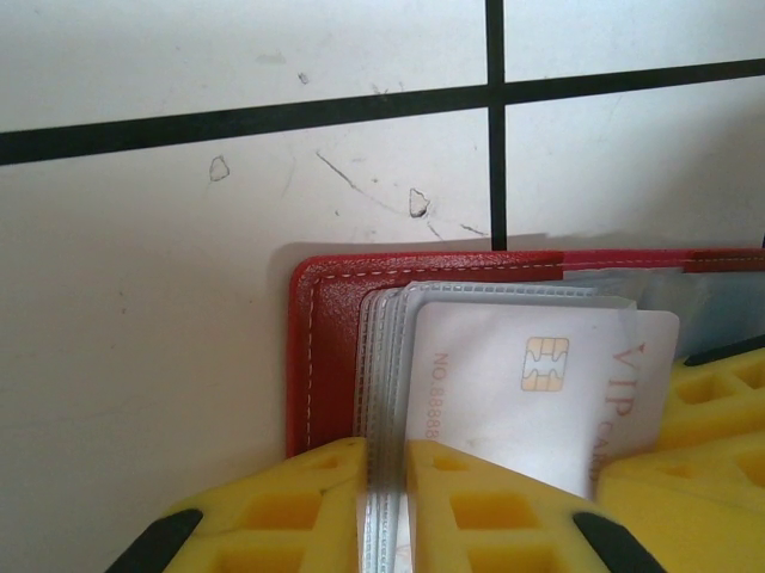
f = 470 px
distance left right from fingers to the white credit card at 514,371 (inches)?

Right 1.0 in

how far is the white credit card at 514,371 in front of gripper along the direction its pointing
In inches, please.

About 0.3 in

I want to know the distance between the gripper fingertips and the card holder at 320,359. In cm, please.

About 2.6 cm

